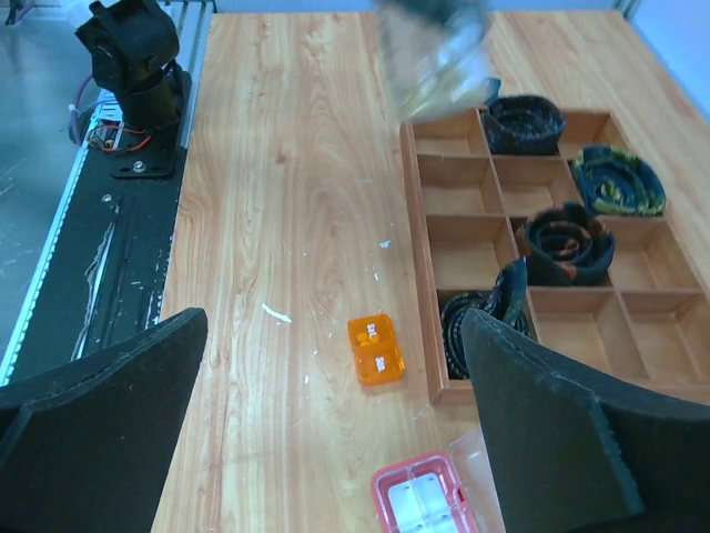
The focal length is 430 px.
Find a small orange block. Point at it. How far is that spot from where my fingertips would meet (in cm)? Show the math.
Where the fingertips would meet: at (332, 320), depth ≈ 14.9 cm
Small orange block: at (373, 339), depth ≈ 37.9 cm
Forward = object depth − fingertip depth = 37.9 − 14.9 = 23.0 cm
Right of the fingertips ≈ 2.5 cm
Down from the fingertips ≈ 4.6 cm
Total distance = √(forward² + right² + down²) = √(23.0² + 2.5² + 4.6²) = 23.6 cm
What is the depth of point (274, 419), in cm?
36.0
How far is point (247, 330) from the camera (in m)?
0.40
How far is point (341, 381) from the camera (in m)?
0.38
